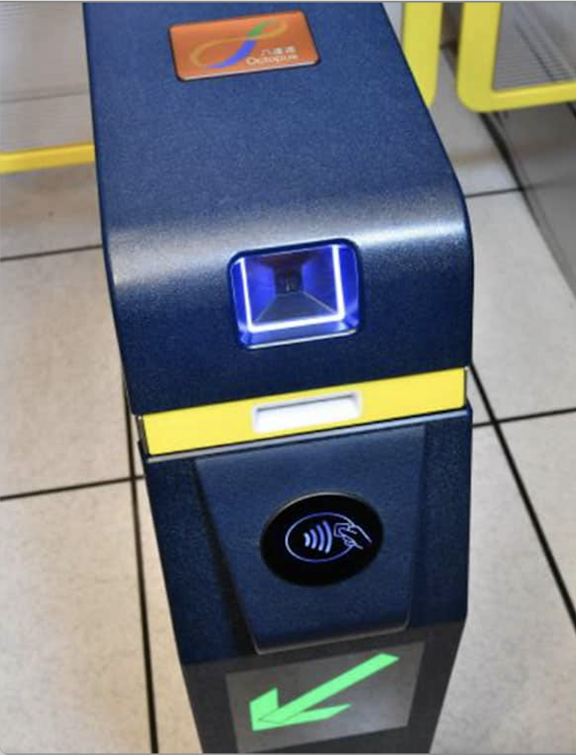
How wide is the black oval reader panel near (321, 538), so I know how far to open the claw in cm? Answer: about 10 centimetres
Along its longest axis, how long is the yellow stripe band in cm? Answer: about 24 centimetres
Determine whether the blue illuminated scanner is narrower than 4.6 centimetres. Answer: no
